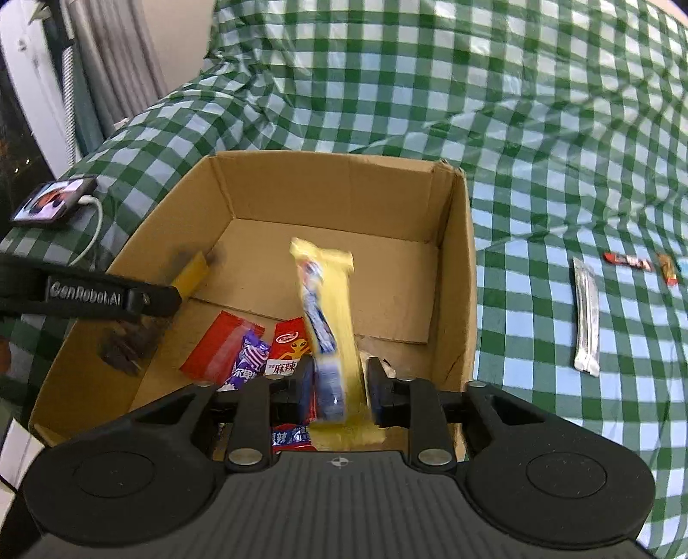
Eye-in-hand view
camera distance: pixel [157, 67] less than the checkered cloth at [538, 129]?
No.
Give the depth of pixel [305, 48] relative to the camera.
Approx. 45.3 centimeters.
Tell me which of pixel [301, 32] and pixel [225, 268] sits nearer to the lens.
Pixel [225, 268].
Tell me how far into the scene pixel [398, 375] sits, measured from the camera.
Approx. 25.9 centimeters.
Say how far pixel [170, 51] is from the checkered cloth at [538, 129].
Approx. 97.1 centimeters.
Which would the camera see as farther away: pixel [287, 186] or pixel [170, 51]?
Pixel [170, 51].
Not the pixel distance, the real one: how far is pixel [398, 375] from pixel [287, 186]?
Approx. 22.9 centimeters.
